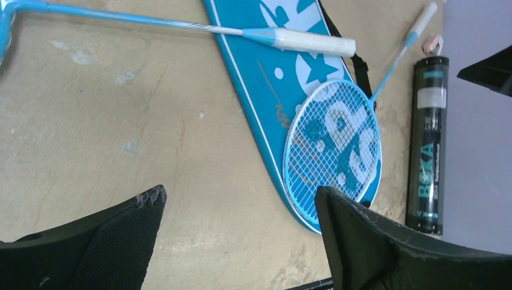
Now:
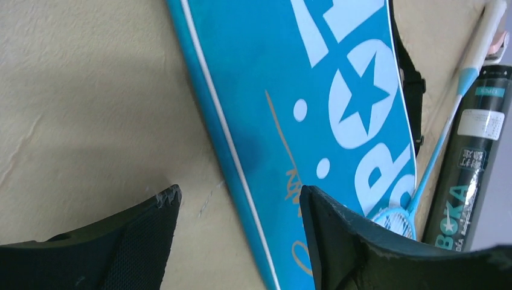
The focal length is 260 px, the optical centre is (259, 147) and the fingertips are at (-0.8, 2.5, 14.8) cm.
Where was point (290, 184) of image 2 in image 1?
[278, 113]
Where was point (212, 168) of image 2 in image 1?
[235, 101]
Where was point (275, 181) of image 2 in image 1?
[269, 109]
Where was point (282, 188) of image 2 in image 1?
[273, 114]
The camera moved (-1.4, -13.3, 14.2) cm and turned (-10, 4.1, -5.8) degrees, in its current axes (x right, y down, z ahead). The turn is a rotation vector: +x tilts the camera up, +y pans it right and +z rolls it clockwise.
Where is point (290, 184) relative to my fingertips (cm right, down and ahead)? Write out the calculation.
In image 1: (278, 113)
Lens distortion: small
With the camera's turn undone = (278, 113) rotated by (10, -4.1, 5.8) degrees = (266, 67)
Shift in y = 67 − 184 = -117 px
Pixels from centre = 67 − 147 = -80 px
Depth = (focal length × move down − pixels from centre × move ahead) ÷ shift = (260 × (-13.3) − (-80) × 14.2) ÷ (-117) = (-3458 − (-1136)) ÷ (-117) = -2322 ÷ (-117) = 19.8 cm
Right of the camera = (x − centre x) × depth ÷ focal length = (290 − 259) × 19.8 ÷ 260 = 2.4 cm
Down from the camera = (y − centre y) × depth ÷ focal length = (184 − 147) × 19.8 ÷ 260 = 2.8 cm
Offset = (right, down, depth) − fingertips = (2.4, 2.8, 19.8) − (-0.8, 2.5, 14.8) = (3.2, 0.3, 5.0) cm
Is that point where the fingertips would close? no
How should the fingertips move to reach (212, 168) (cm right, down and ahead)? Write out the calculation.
In image 1: (235, 101)
Lens distortion: small
With the camera's turn undone = (235, 101) rotated by (10, -4.1, 5.8) degrees = (222, 48)
Shift in y = 48 − 168 = -120 px
Pixels from centre = 48 − 147 = -99 px
Depth = (focal length × move down − pixels from centre × move ahead) ÷ shift = (260 × (-13.3) − (-99) × 14.2) ÷ (-120) = (-3458 − (-1405.8)) ÷ (-120) = -2052.2 ÷ (-120) = 17.1 cm
Right of the camera = (x − centre x) × depth ÷ focal length = (212 − 259) × 17.1 ÷ 260 = -3.1 cm
Down from the camera = (y − centre y) × depth ÷ focal length = (168 − 147) × 17.1 ÷ 260 = 1.4 cm
Offset = (right, down, depth) − fingertips = (-3.1, 1.4, 17.1) − (-0.8, 2.5, 14.8) = (-2.3, -1.1, 2.3) cm
Is that point where the fingertips would close? no
